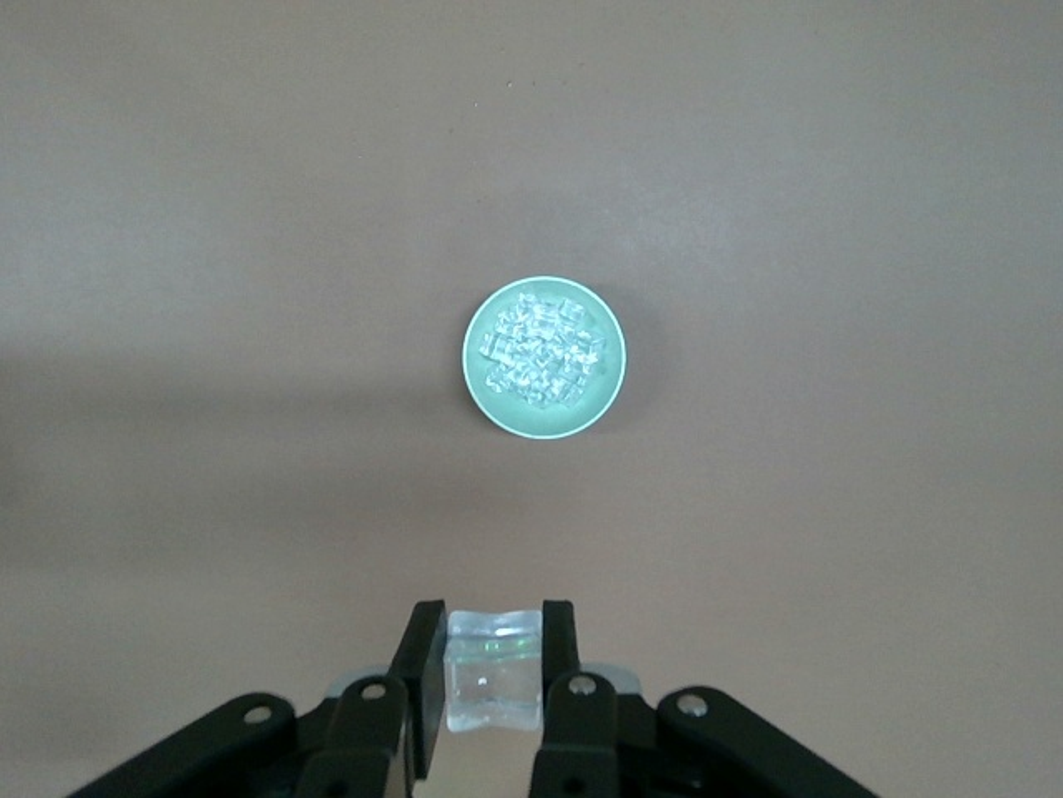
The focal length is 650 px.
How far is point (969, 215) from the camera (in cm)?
55.2
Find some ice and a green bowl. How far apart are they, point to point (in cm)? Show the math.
Ice: pixel (492, 657), depth: about 14.9 cm
Green bowl: pixel (522, 419), depth: about 55.7 cm
Gap in the image plane: about 4.4 cm
Depth gap = 55.7 - 14.9 = 40.8 cm
Distance = sqrt(gap in the image plane^2 + depth gap^2) = sqrt(4.4^2 + 40.8^2) = 41.0 cm
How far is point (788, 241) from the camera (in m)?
0.560
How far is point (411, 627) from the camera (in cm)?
14.4
